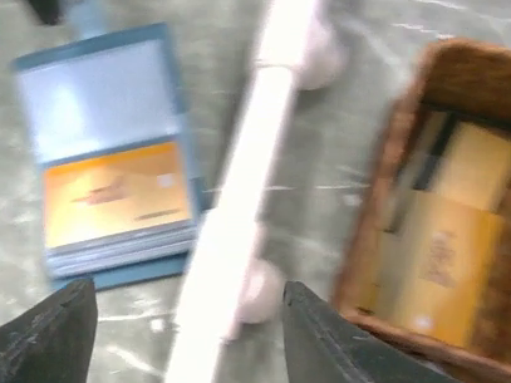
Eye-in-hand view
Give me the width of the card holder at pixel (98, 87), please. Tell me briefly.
Maybe 0.098m.
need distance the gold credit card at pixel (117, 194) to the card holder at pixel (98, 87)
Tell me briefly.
Roughly 0.067m.
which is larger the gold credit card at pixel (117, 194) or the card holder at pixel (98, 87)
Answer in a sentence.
my pick is the card holder
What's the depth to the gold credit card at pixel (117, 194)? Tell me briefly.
Around 0.328m.
